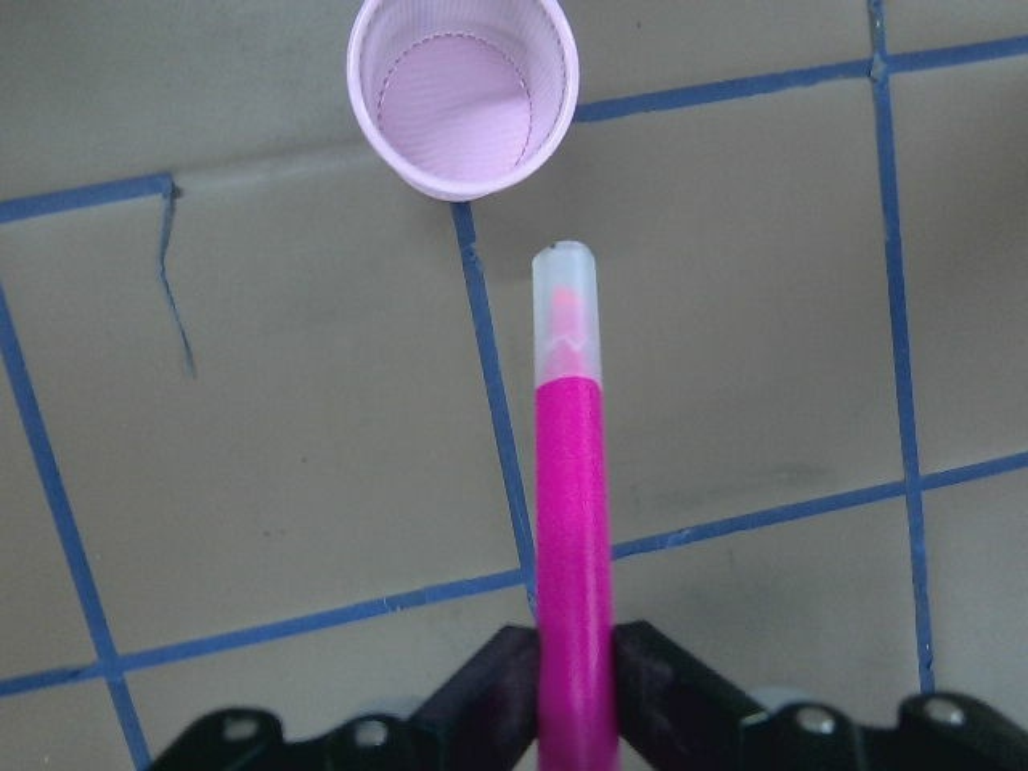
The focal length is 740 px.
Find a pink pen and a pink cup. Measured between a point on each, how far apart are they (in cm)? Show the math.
Pink pen: at (575, 617), depth ≈ 14.4 cm
Pink cup: at (461, 84), depth ≈ 37.5 cm
Difference in the image plane ≈ 20.0 cm
Depth difference = 37.5 − 14.4 = 23.1 cm
Distance = √(difference in the image plane² + depth difference²) = √(20.0² + 23.1²) = 30.6 cm
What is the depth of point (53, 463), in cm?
39.0
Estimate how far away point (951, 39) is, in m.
0.408
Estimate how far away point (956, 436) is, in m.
0.452
